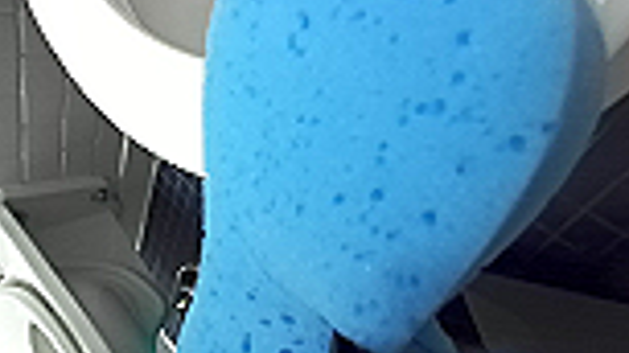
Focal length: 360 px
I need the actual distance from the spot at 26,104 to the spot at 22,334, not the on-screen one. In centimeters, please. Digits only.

47.6

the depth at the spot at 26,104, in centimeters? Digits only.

70.1

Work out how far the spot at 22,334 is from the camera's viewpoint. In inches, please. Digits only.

28.0

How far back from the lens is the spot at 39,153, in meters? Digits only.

0.784

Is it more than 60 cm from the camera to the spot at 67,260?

yep

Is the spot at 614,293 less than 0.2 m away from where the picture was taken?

nope

